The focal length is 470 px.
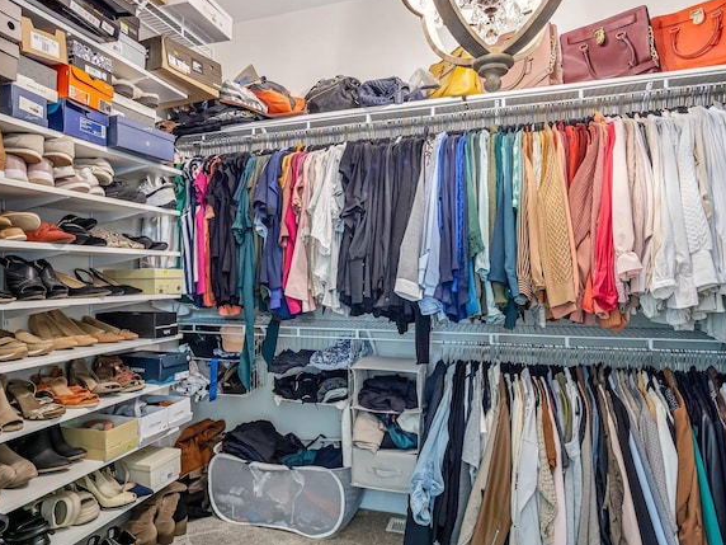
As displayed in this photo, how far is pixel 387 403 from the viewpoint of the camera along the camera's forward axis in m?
2.21

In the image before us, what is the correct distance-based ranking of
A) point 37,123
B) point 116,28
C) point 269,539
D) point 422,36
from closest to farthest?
point 37,123, point 116,28, point 269,539, point 422,36

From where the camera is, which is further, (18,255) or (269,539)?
(269,539)

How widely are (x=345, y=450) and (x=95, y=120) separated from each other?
1.78 meters

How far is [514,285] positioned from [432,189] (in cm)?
50

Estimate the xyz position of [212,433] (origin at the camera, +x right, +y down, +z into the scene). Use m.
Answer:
(-0.87, 0.93, 2.73)

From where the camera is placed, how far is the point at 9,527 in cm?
157

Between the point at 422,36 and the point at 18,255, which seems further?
the point at 422,36

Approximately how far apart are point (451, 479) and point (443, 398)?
1.09 feet

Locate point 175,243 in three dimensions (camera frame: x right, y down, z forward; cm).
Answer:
(-96, -15, 242)

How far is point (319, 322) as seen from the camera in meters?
2.68

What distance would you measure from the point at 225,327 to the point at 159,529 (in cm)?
99

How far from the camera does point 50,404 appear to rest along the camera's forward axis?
5.42 feet

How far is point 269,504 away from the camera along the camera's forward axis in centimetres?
233

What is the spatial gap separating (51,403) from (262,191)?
1.19 meters

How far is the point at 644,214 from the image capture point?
1.76 m

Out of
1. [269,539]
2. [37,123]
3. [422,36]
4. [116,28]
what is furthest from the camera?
[422,36]

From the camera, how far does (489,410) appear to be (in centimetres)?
201

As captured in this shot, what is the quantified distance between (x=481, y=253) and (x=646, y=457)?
97 cm

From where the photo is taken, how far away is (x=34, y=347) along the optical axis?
1.56 m

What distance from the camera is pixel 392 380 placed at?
7.71 feet

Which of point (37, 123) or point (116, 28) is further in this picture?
point (116, 28)

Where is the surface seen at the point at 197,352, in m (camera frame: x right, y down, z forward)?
(-0.93, 0.45, 2.65)
